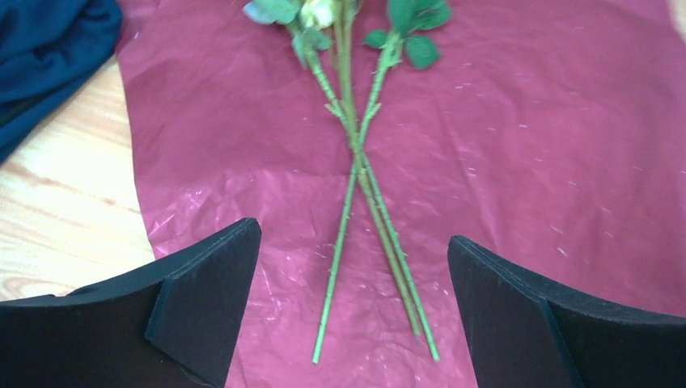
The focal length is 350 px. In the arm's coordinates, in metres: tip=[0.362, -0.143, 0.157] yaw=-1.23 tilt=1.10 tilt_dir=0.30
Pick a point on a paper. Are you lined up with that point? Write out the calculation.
Paper: at (527, 143)
Where the gripper would land if it went straight down: (334, 258)
Gap right in the picture ≈ 0.174 m
Gap up in the picture ≈ 0.108 m
Picture right, in the arm's axes = (cos(yaw), sin(yaw)) = (cos(-1.23), sin(-1.23)) = (0.334, -0.942)
Picture up, in the arm's axes = (-sin(yaw), cos(yaw)) = (0.942, 0.334)
Move = gap right · picture right + gap up · picture up = 0.174 · (0.334, -0.942) + 0.108 · (0.942, 0.334) = (0.160, -0.128) m
Goal = tip + move = (0.362, -0.143) + (0.160, -0.128) = (0.522, -0.271) m
Distance to move = √(0.160² + (-0.128)²) = 0.205 m
Lined up (within 0.02 m)? 0.205 ≥ 0.02, so no
